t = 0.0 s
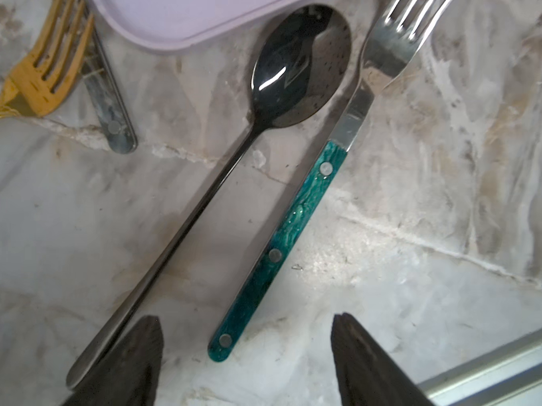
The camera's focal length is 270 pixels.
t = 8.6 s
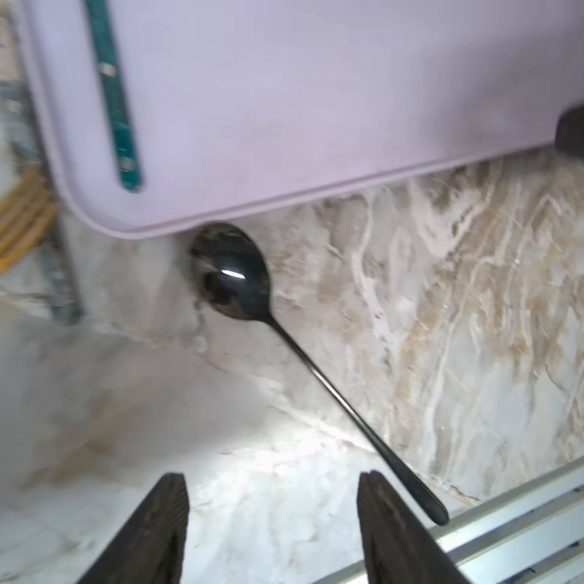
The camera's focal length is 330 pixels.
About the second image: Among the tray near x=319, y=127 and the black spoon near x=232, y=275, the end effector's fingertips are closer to the black spoon.
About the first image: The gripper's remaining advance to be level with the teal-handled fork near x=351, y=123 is 2.7 in.
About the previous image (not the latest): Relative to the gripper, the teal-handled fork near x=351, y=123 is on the right.
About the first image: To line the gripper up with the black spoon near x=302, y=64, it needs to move 1.0 in to the right.
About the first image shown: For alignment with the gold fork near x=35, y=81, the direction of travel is left.
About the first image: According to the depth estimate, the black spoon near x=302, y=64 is 4.9 in from the camera.
